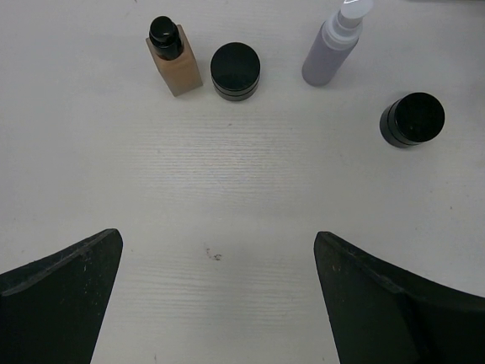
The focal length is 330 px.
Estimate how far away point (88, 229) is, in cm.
32.4
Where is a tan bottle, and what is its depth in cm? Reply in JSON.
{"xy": [168, 44], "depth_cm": 23.7}
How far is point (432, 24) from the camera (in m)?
0.317
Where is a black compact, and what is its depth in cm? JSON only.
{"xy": [236, 66], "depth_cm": 28.9}
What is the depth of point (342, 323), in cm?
11.5
